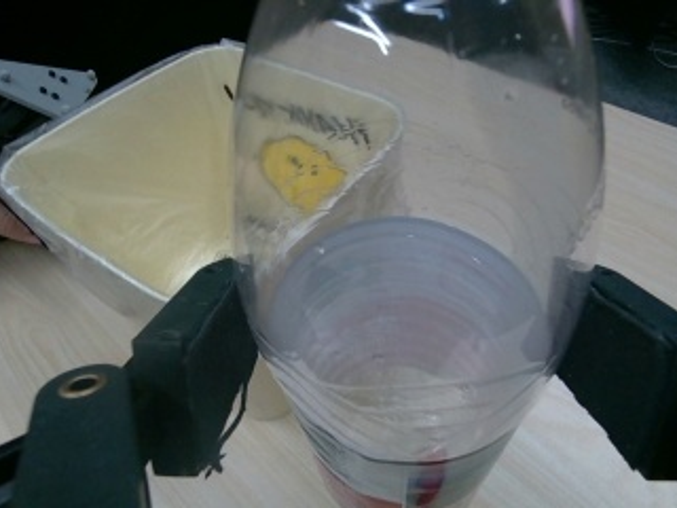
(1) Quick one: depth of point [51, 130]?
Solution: 0.25 m.
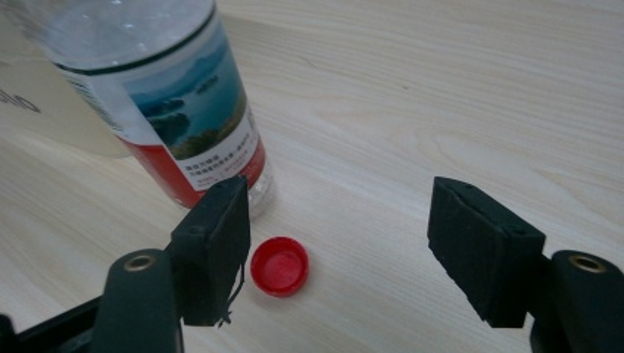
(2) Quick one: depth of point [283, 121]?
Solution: 0.25 m.
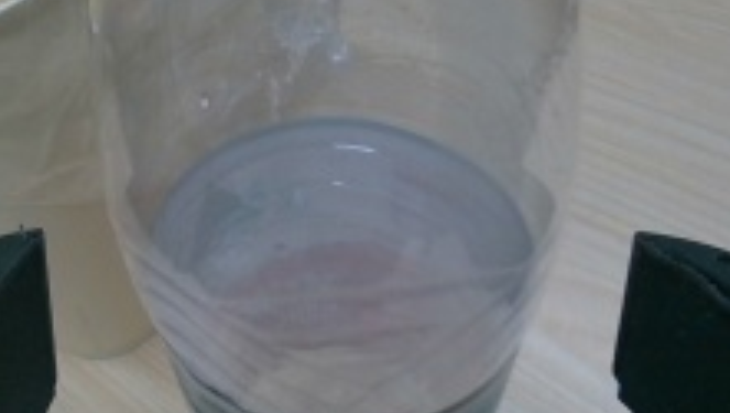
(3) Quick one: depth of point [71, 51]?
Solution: 0.14 m.
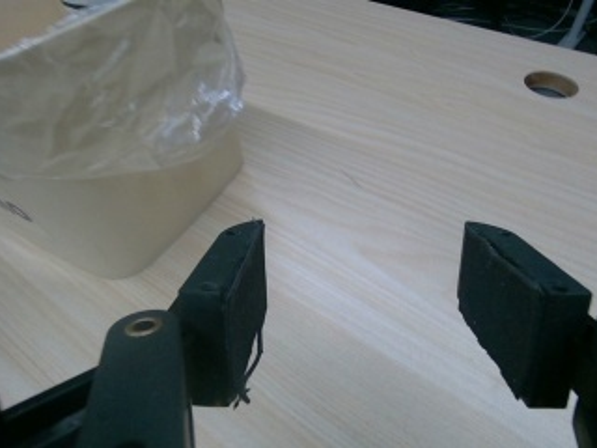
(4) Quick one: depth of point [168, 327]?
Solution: 0.07 m.
